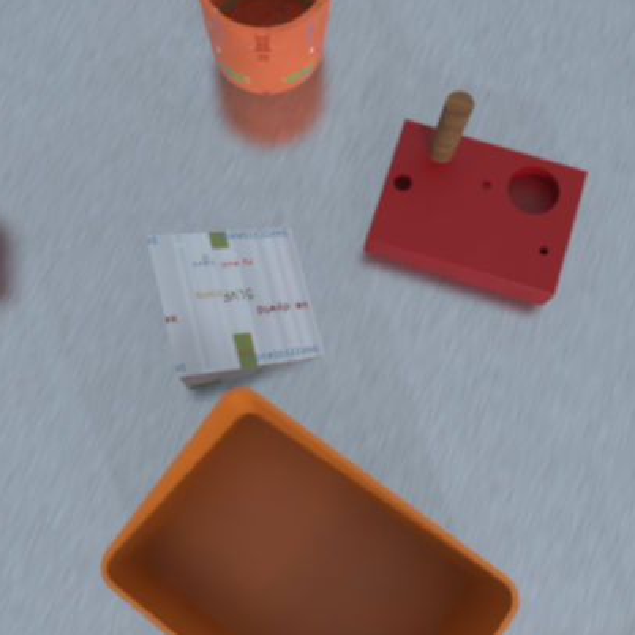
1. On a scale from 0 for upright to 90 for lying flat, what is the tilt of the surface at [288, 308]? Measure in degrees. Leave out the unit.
61
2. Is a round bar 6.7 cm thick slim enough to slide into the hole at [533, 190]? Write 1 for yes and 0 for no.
0
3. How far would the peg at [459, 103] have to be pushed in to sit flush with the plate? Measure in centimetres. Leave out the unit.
5.9
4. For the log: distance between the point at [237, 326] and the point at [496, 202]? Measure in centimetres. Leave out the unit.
17.2
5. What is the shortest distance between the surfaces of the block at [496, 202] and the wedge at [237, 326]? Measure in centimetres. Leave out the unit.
4.0
